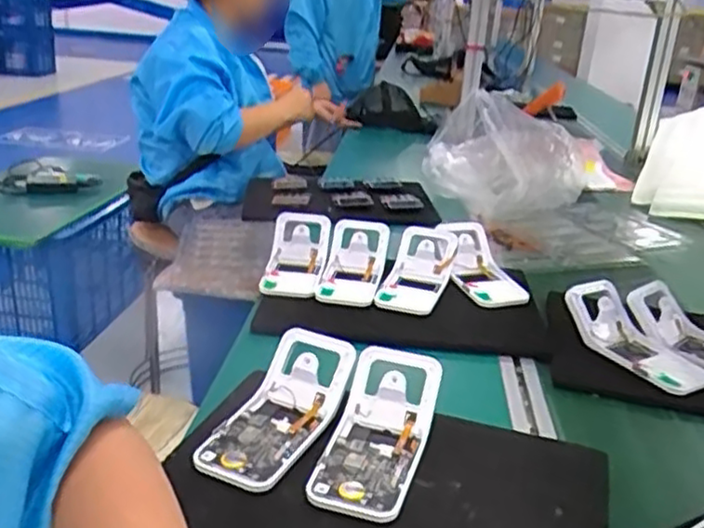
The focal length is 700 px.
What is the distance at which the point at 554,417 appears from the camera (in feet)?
2.342

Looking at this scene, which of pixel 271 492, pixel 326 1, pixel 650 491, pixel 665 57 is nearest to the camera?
pixel 271 492

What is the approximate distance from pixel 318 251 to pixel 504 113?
0.552 m

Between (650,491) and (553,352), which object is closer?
(650,491)

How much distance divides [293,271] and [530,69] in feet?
6.630

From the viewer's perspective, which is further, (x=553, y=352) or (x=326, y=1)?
(x=326, y=1)

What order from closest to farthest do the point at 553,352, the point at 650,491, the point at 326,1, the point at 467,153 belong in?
the point at 650,491 < the point at 553,352 < the point at 467,153 < the point at 326,1

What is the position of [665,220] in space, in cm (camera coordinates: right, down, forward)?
(57.5, -7.9, 127.9)

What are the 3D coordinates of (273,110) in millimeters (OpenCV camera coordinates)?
(-171, -338, 1531)

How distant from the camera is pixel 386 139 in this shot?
5.949ft

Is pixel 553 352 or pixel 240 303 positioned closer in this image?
pixel 553 352

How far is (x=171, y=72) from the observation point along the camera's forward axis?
1357mm

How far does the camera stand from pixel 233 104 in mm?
1409

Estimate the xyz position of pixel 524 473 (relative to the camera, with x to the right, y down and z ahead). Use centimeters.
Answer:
(14.1, 17.2, 57.3)

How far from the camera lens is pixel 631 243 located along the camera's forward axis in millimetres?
1119

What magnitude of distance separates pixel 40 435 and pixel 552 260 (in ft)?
2.895

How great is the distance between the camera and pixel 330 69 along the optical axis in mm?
2497

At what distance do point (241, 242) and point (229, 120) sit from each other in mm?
254

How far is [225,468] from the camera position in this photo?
54.9cm

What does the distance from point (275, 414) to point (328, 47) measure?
79.89 inches

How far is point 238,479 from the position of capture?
1.774 ft

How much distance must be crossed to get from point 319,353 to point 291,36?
82.96 inches

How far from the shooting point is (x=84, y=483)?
1.073 feet
